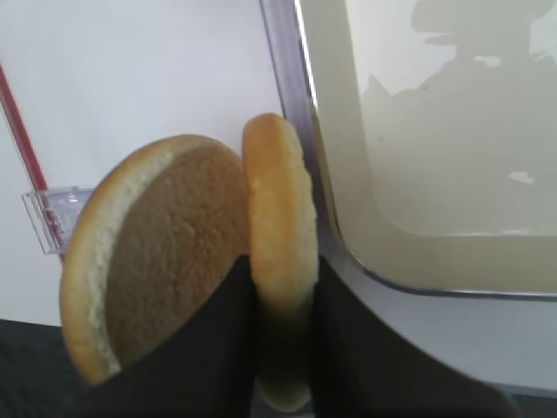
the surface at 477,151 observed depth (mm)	150
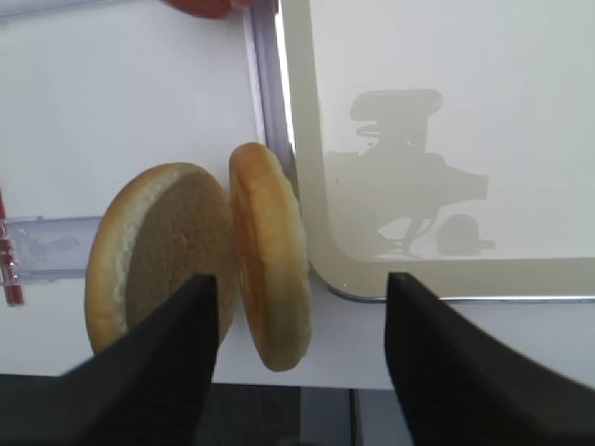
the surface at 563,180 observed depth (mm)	201
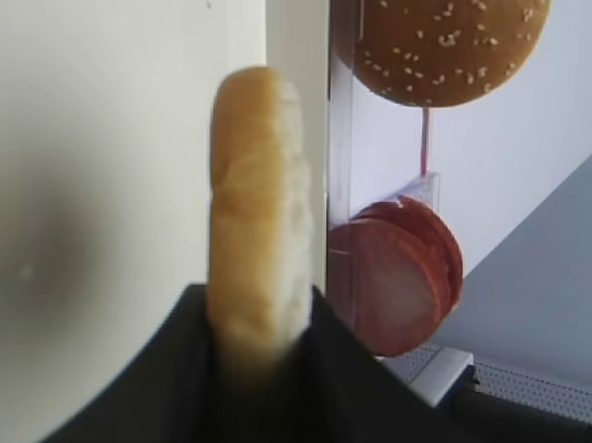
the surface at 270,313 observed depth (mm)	99
